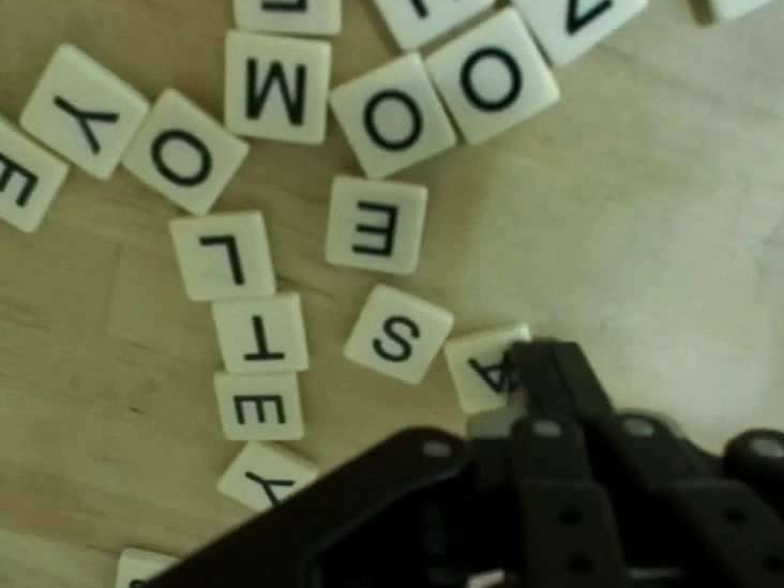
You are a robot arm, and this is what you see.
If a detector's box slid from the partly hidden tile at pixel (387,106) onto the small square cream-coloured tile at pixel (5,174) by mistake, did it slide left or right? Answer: left
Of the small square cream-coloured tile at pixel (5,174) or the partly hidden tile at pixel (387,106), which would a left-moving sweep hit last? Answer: the small square cream-coloured tile
